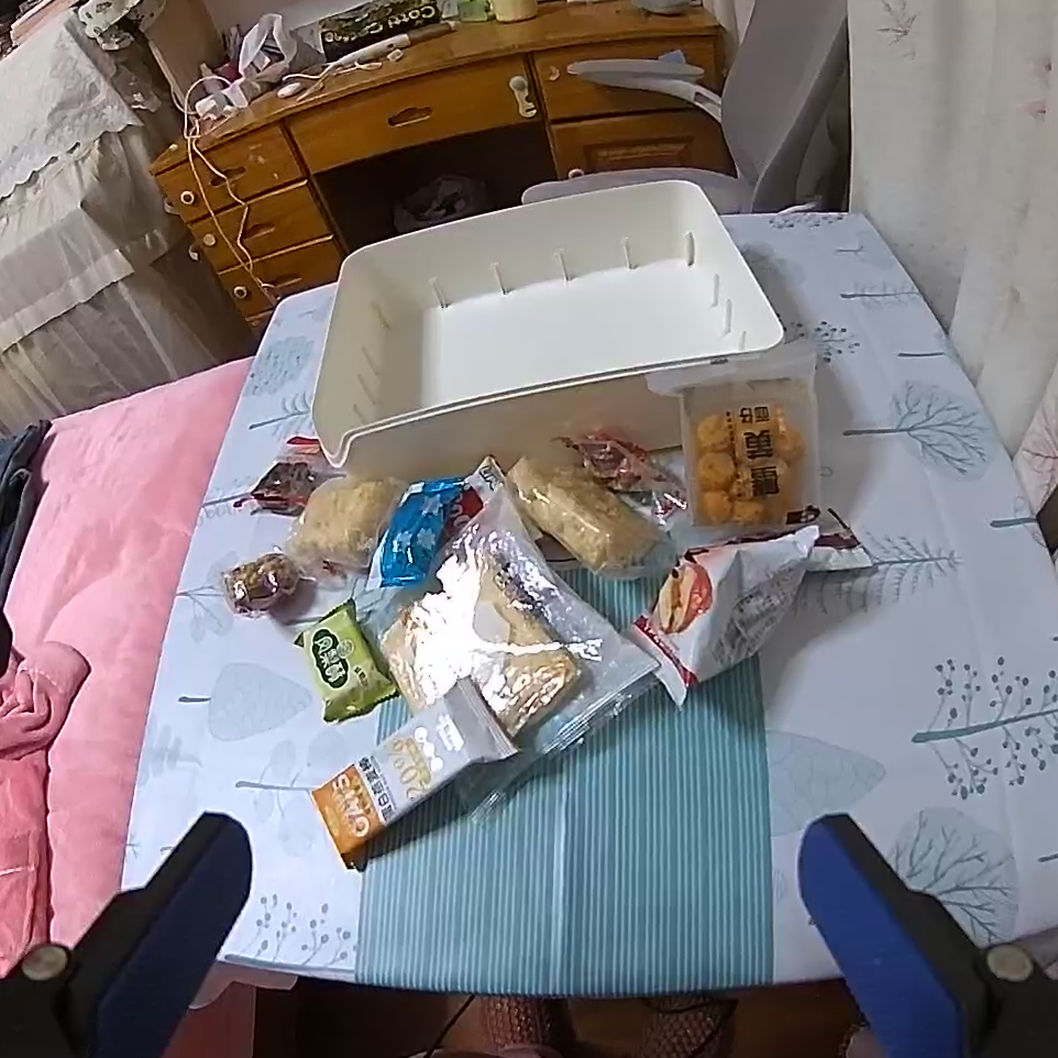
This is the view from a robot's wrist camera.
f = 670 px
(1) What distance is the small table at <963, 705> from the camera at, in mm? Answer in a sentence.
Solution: The depth of the small table at <963, 705> is 336 millimeters.
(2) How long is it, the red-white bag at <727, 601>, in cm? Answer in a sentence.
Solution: Judging from the image, the red-white bag at <727, 601> is about 11.3 centimeters long.
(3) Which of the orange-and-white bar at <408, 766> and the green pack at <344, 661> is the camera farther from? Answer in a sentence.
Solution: When the orange-and-white bar at <408, 766> and the green pack at <344, 661> are compared by camera distance, the farther is the green pack.
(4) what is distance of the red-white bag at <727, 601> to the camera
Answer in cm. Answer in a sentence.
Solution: Relative to the camera, the red-white bag at <727, 601> sits at a depth of 32.7 centimeters.
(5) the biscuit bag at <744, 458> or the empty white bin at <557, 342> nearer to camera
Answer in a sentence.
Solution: Weighing the biscuit bag at <744, 458> against the empty white bin at <557, 342> for camera distance, the nearer is the biscuit bag.
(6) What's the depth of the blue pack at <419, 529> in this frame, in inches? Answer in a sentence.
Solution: Measured from the camera, the blue pack at <419, 529> is 16.1 inches away.
